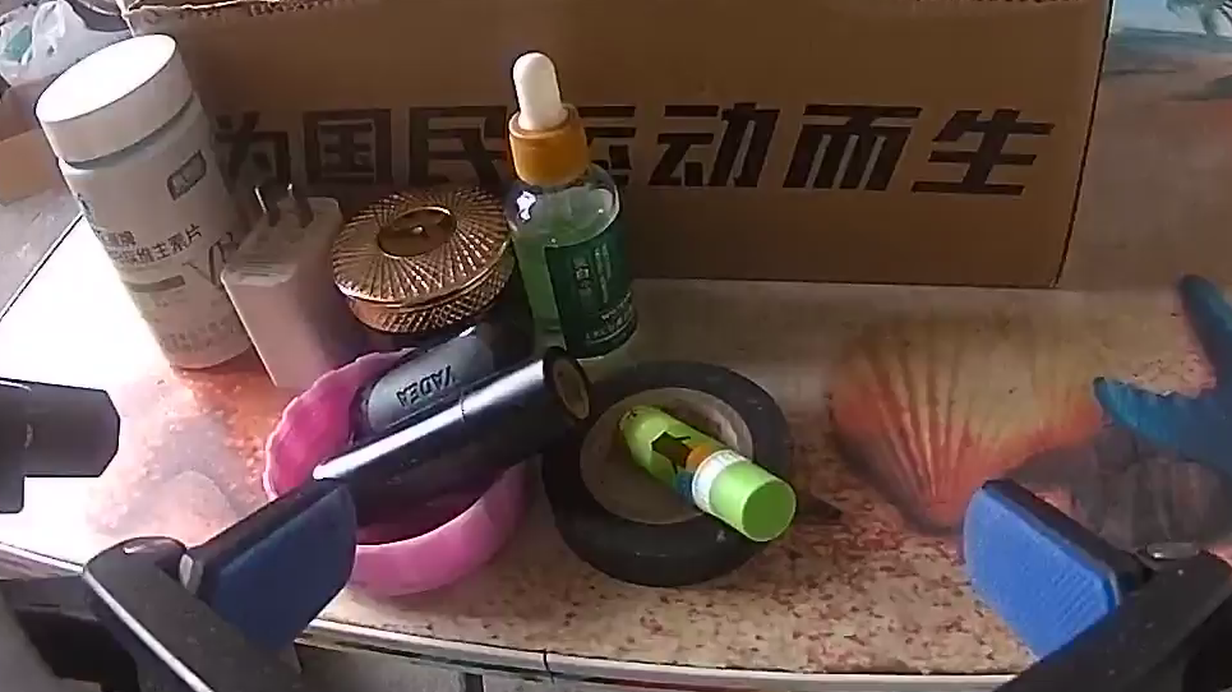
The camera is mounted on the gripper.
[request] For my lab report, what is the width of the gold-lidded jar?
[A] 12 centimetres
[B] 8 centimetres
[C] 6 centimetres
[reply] C
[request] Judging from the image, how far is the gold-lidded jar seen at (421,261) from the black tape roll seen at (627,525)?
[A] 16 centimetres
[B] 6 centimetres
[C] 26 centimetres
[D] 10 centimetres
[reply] D
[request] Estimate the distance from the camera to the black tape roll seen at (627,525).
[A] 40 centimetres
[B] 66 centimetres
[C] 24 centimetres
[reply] C
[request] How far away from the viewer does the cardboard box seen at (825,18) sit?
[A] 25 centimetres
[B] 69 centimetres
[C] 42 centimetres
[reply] A
